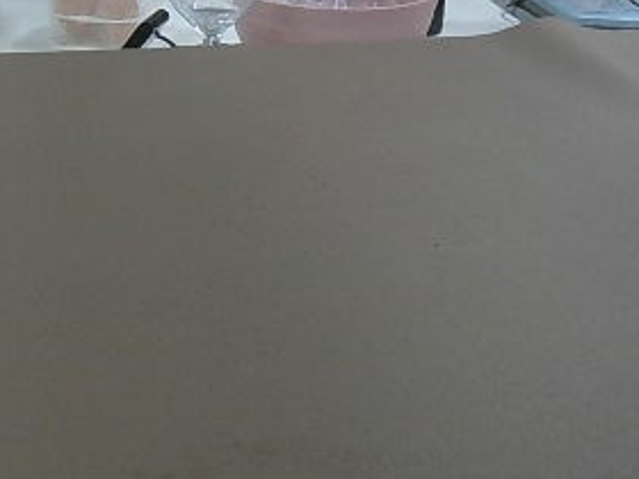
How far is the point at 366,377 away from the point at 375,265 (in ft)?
0.28

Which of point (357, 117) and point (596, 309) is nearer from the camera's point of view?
point (596, 309)

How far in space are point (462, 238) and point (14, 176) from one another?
8.87 inches

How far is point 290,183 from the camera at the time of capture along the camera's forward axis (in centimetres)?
54.2

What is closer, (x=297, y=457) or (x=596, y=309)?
(x=297, y=457)

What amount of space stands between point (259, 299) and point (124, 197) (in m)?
0.12

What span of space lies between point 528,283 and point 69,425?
8.03 inches

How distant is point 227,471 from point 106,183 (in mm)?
230

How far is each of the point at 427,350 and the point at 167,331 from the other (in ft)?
0.33

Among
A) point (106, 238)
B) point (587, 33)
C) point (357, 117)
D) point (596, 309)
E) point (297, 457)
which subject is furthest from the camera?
point (587, 33)

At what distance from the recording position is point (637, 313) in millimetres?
440

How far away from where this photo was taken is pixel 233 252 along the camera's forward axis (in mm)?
472

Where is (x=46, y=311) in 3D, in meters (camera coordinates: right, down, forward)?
(-0.108, 0.028, 0.423)

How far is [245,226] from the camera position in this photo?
1.626 feet

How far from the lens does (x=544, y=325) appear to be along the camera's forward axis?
1.410 feet

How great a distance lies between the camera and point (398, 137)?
1.977ft

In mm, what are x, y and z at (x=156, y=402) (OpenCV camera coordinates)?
(-57, 57, 373)

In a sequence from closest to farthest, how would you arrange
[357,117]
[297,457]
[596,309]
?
[297,457] < [596,309] < [357,117]

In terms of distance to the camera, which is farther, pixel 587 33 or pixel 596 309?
pixel 587 33

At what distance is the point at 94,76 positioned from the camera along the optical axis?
2.221 ft

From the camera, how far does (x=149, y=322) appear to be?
41.8 centimetres

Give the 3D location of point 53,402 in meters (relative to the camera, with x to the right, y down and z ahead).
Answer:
(-0.092, 0.056, 0.371)

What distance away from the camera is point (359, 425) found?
366 mm
